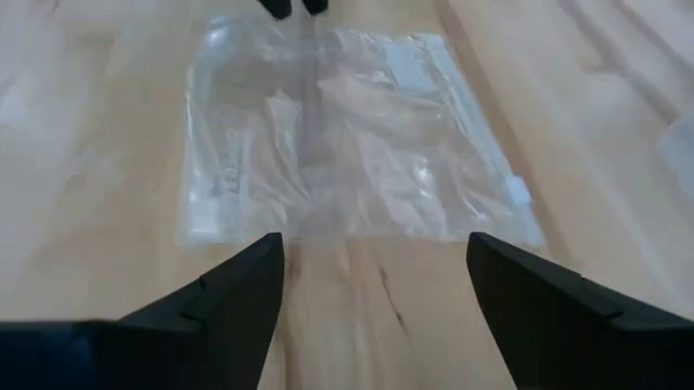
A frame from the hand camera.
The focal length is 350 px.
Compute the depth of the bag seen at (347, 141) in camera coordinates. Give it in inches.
7.4 in

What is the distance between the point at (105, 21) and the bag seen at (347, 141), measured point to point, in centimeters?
18.6 cm

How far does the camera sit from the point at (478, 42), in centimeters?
24.9 cm

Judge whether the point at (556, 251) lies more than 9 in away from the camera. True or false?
False

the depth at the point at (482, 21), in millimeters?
265 mm

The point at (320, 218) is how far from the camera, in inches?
6.4 in

